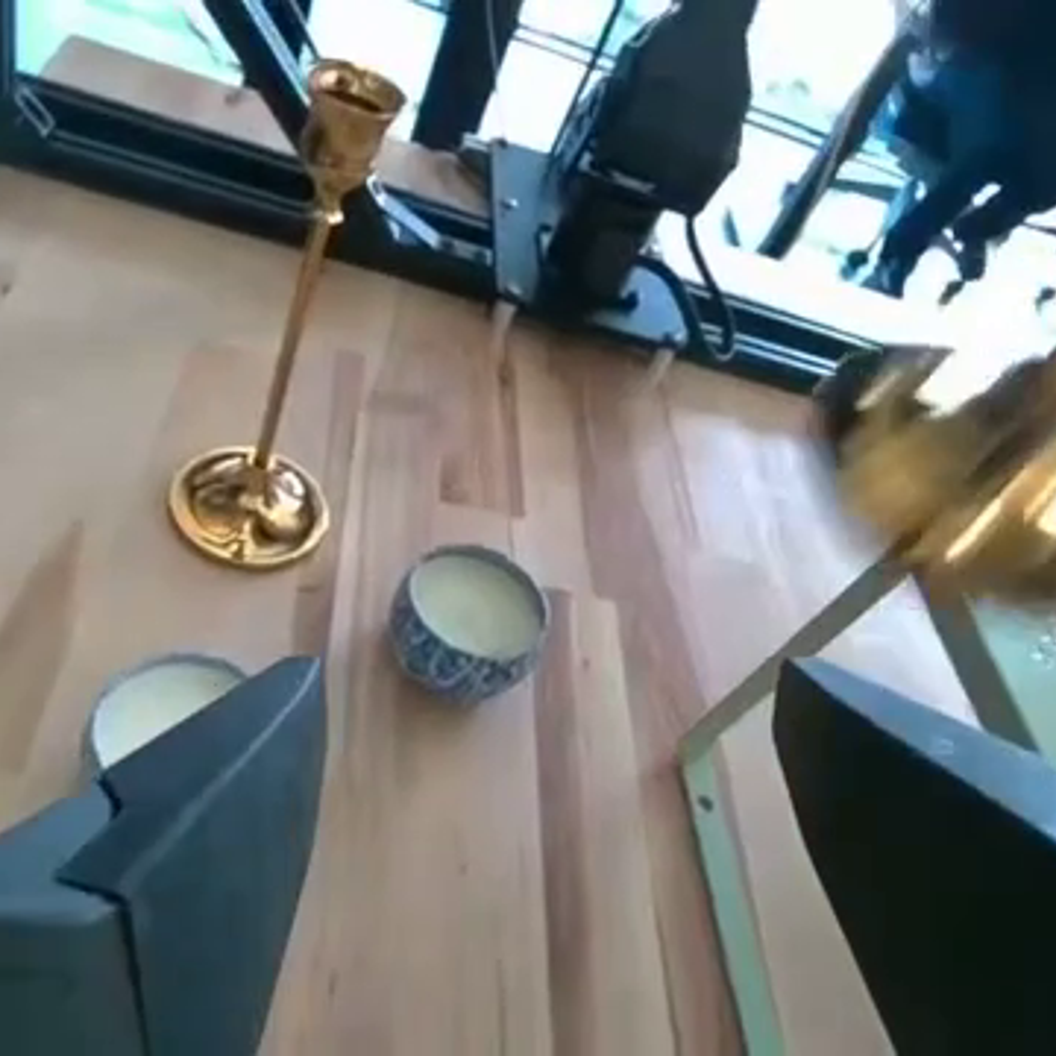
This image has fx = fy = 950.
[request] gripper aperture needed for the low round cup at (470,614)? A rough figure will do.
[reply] 2 inches.
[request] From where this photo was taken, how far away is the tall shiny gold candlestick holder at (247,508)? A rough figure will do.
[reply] 16 inches.
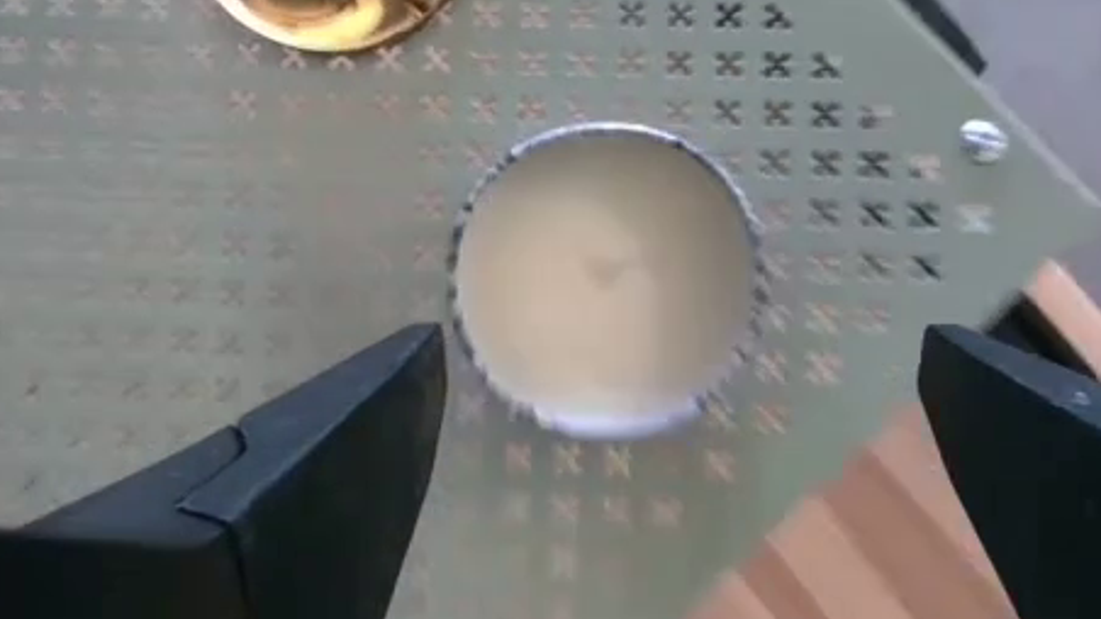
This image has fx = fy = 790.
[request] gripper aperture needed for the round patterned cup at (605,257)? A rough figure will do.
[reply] 2 inches.
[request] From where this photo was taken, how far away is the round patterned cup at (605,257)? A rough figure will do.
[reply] 6 inches.
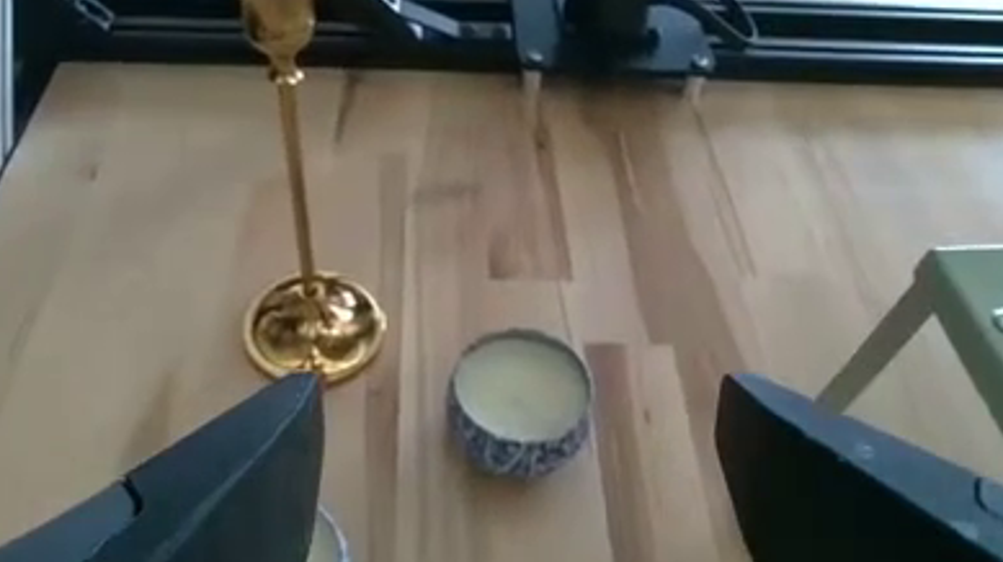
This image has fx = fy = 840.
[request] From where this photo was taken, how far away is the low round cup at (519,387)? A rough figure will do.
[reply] 14 inches.
